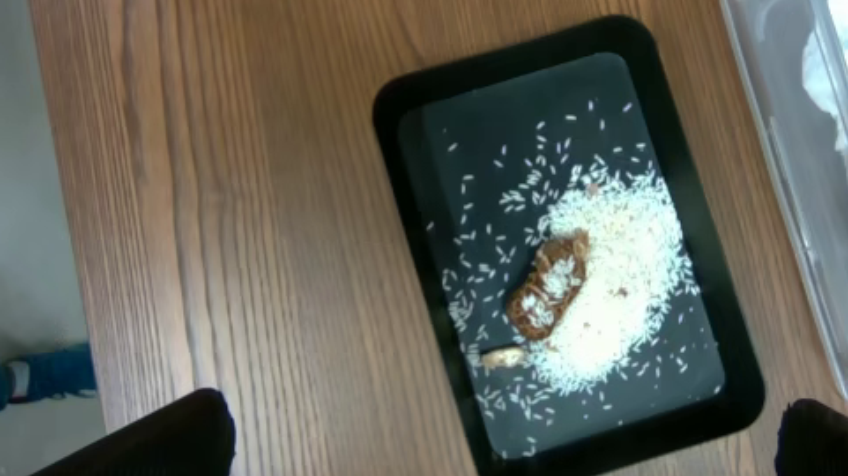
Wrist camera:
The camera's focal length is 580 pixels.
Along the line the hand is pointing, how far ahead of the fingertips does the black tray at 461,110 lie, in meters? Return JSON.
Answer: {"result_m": 0.319}
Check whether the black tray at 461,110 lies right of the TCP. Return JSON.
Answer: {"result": false}
